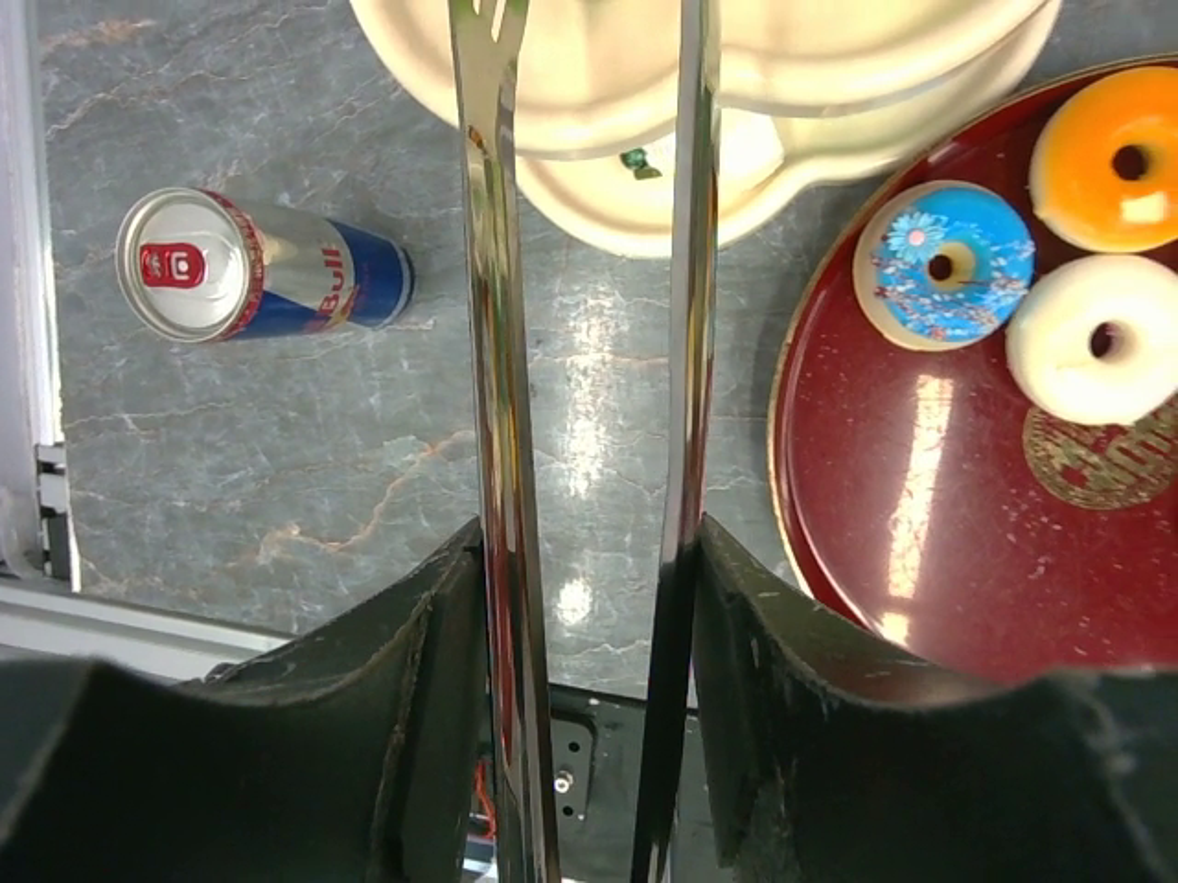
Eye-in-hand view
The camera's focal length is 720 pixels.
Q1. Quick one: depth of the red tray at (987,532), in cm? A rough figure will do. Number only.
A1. 34

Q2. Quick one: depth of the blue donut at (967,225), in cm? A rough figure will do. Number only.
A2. 29

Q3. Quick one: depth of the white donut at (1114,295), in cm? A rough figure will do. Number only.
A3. 28

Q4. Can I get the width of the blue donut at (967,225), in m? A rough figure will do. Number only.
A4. 0.06

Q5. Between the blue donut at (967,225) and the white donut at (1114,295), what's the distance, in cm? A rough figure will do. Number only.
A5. 6

